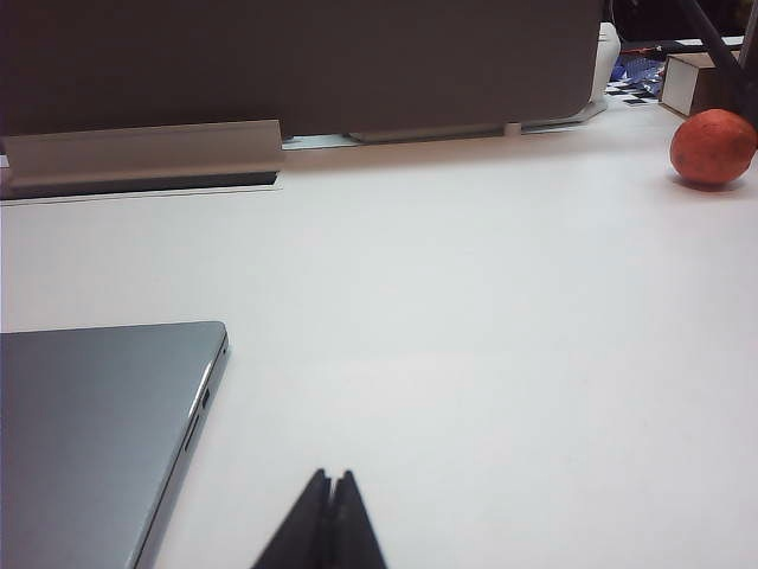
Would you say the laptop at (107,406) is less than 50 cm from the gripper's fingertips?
yes

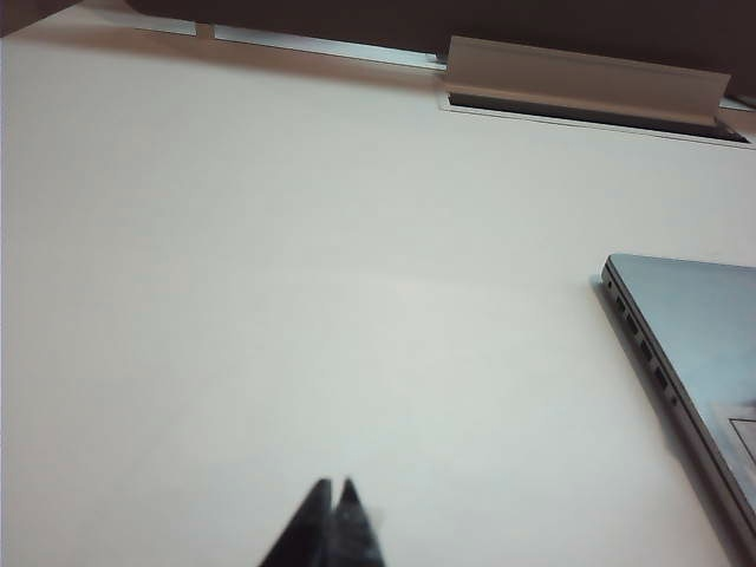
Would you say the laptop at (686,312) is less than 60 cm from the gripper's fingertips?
yes

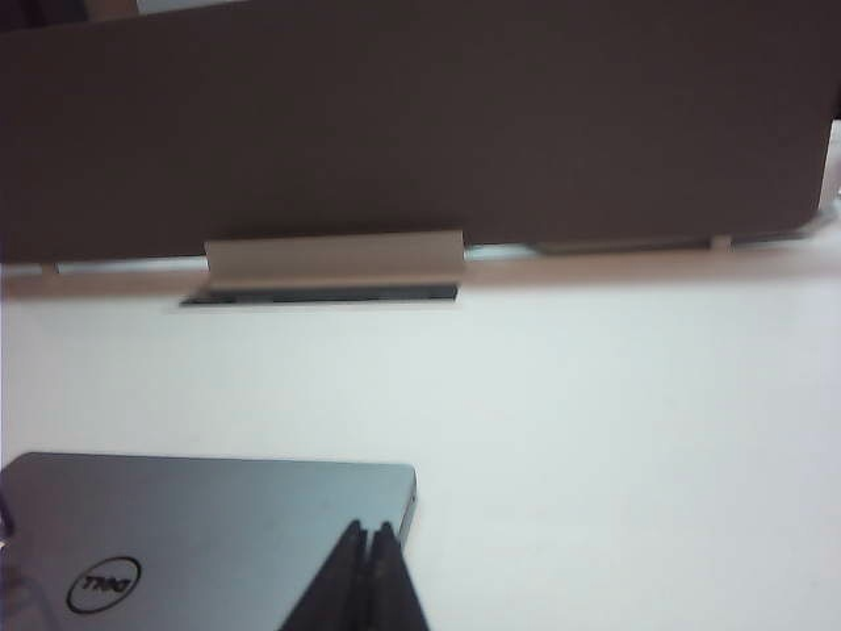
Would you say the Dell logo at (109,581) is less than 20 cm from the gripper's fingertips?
no

